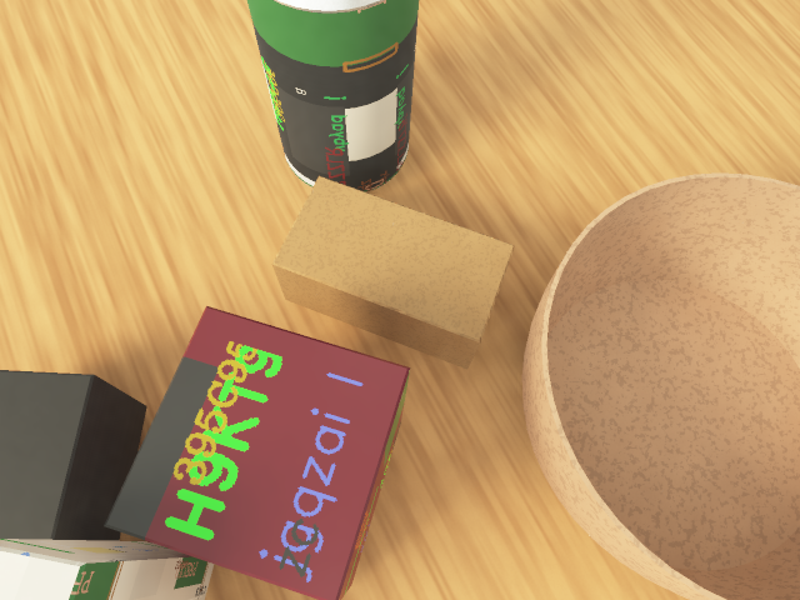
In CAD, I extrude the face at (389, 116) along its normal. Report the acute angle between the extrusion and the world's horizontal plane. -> 0°
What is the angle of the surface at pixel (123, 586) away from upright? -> 0°
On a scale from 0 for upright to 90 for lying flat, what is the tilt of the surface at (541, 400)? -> 0°
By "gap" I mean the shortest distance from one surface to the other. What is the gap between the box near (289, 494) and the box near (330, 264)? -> 0.035m
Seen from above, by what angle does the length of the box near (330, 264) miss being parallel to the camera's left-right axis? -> 21°
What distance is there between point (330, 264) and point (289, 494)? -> 0.109m
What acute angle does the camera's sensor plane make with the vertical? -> 68°
